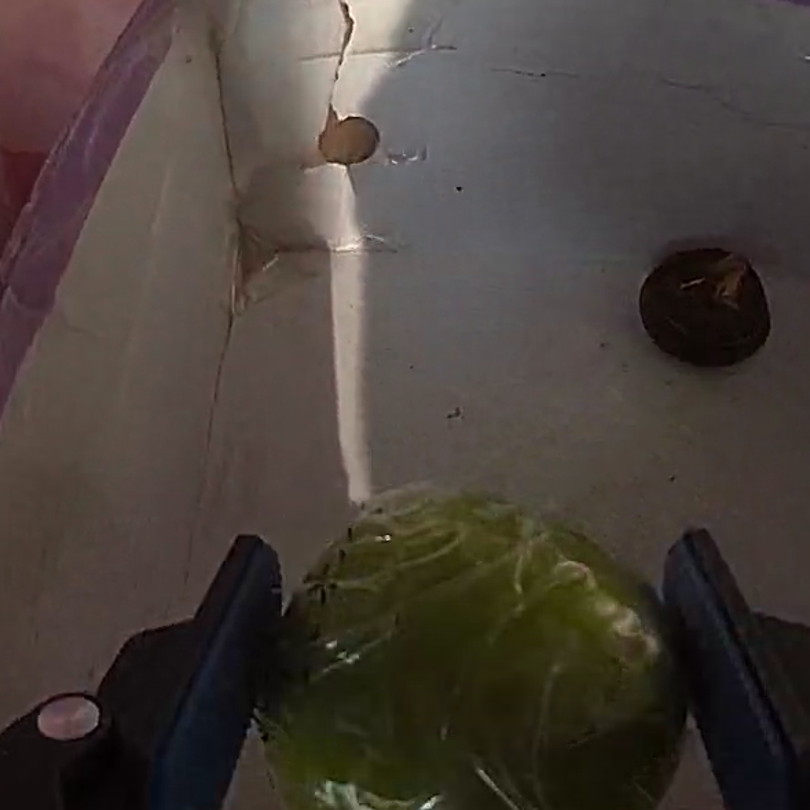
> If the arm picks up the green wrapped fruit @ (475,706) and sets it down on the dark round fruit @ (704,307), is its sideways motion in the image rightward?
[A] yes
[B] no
A
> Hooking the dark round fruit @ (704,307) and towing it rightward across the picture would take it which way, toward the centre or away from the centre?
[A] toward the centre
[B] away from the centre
B
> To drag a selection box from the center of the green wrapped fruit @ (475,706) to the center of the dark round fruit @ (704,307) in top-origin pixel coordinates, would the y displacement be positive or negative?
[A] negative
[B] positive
A
